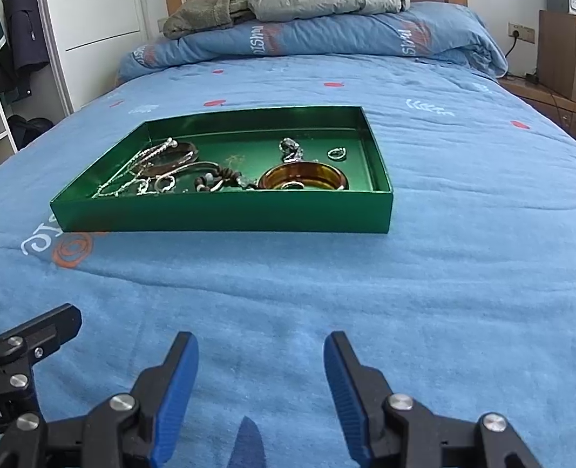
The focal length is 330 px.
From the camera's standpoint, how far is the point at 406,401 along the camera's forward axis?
2.96 inches

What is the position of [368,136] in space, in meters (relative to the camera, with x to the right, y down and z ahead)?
(0.085, -0.102, 0.328)

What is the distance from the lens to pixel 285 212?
23.8 cm

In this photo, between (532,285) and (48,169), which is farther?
(48,169)

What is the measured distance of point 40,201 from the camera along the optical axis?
0.34m

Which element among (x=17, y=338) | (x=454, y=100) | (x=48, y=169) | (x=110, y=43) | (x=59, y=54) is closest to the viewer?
(x=17, y=338)

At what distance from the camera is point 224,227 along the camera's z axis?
25.1cm

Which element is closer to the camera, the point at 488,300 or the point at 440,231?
the point at 488,300

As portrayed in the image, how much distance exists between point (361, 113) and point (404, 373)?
311 mm

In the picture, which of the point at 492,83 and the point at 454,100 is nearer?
the point at 454,100

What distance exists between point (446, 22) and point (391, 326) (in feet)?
4.14

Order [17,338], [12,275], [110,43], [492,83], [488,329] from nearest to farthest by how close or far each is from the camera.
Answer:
1. [17,338]
2. [488,329]
3. [12,275]
4. [492,83]
5. [110,43]

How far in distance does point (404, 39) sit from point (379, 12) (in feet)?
0.48

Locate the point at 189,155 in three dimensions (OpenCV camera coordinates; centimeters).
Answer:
(-10.8, -8.8, 34.8)

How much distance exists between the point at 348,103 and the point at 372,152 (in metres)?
0.26

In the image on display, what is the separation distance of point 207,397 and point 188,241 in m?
0.13

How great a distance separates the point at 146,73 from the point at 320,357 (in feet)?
4.60

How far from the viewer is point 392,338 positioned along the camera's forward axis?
166mm

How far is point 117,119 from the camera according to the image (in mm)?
610

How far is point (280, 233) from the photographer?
24.6 cm

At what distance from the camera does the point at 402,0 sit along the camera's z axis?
989mm

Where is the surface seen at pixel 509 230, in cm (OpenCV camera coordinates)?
(18.6, -0.5, 23.2)

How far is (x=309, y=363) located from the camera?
158 millimetres
